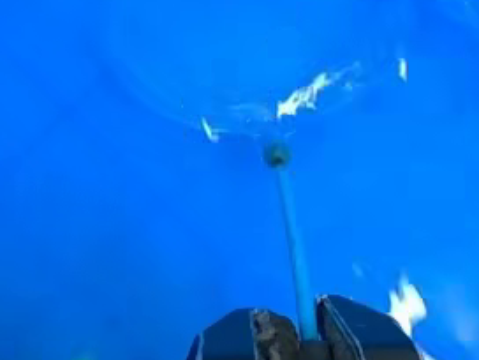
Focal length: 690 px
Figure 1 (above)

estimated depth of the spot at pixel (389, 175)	14.9 centimetres.
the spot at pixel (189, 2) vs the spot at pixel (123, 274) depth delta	2.5 centimetres.
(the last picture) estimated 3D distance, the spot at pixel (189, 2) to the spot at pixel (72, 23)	2.7 centimetres.
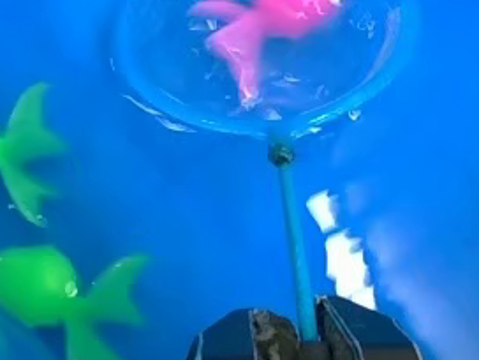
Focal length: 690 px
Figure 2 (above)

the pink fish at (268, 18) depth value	16.8 centimetres.
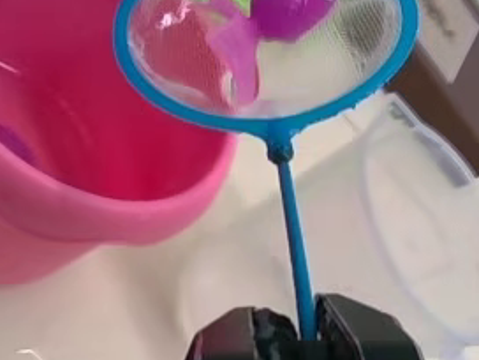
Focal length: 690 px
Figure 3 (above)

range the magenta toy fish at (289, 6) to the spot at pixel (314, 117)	3.4 centimetres.
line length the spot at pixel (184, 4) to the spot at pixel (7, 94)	9.9 centimetres.
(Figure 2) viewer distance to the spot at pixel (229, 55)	16.3 centimetres.
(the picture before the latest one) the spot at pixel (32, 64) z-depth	17.9 centimetres.
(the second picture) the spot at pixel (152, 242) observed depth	16.4 centimetres.
